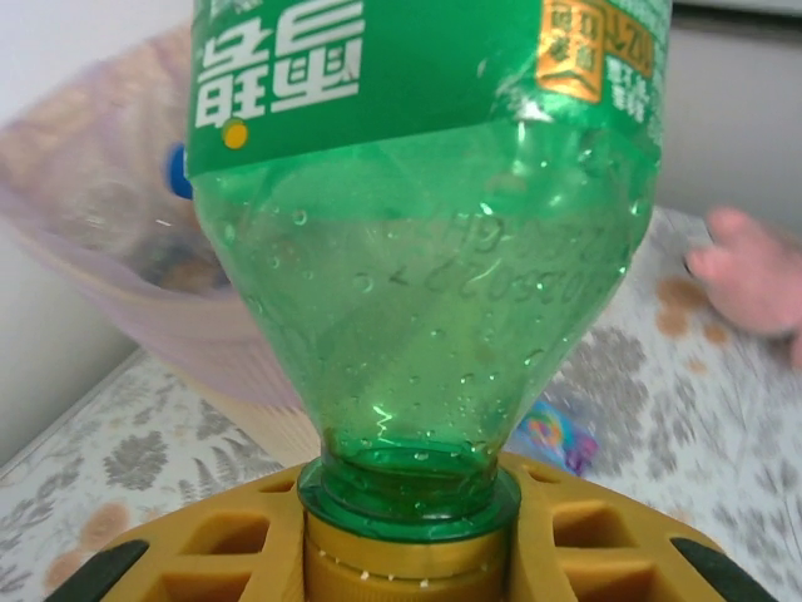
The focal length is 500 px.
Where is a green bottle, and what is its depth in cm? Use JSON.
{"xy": [424, 174], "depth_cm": 5.4}
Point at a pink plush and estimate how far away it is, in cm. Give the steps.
Location: (749, 269)
Endpoints: (733, 322), (792, 239)
Apparent size = sqrt((792 - 733)**2 + (322 - 239)**2) = 102 px
Real size ~ 8.6 cm
Distance from the camera = focal length * real size / apparent size = 500 * 8.6 / 102 = 42.2 cm
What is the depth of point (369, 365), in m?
0.06
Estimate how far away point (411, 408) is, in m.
0.06
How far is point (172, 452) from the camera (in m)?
0.47
